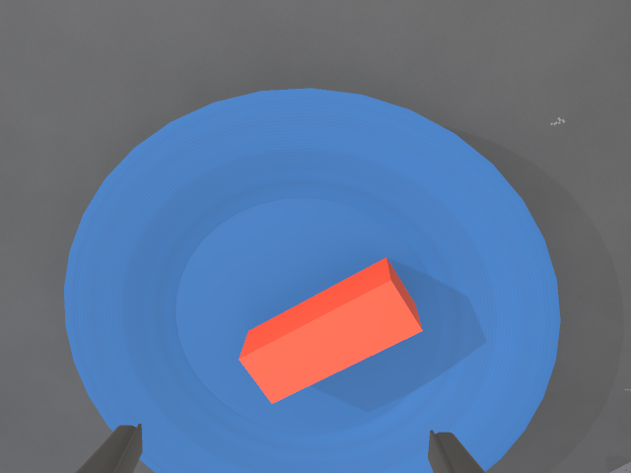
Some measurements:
### How far apart are the block at (330, 331) and the plate at (283, 237) in real space, point to point in inches? Reply in plain English.
Close to 1.6 inches.

### Which is further into the scene, the spot at pixel (60, 441) or the spot at pixel (261, 256)? Reply in plain English.
Looks like the spot at pixel (60, 441).

### What's the depth of the plate at (283, 237) in this frame in inches? Reply in plain English.
8.4 inches, roughly.

### Camera distance of the block at (330, 331) in inches? Reply in plain English.
Around 7.9 inches.

### What's the depth to the spot at pixel (29, 257) in inches? Reply in plain English.
Around 8.9 inches.

### What's the depth to the spot at pixel (96, 85) in inches? Reply in plain English.
Looks like 7.9 inches.

### Between the spot at pixel (493, 37) and the spot at pixel (45, 329), what's closest to the camera? Reply in plain English.
The spot at pixel (493, 37), I think.

